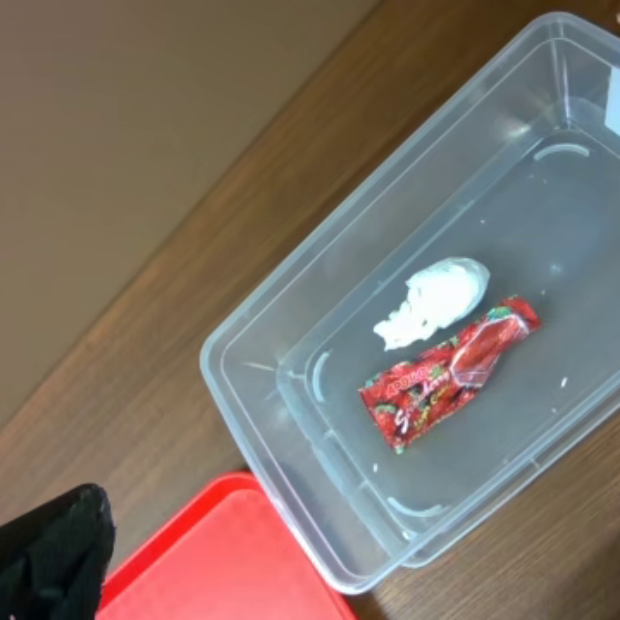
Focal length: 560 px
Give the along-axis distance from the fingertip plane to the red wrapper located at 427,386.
About 26.4 cm
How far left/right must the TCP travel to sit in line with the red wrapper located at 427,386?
Right by 3.3 cm
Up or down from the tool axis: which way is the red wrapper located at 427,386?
Down
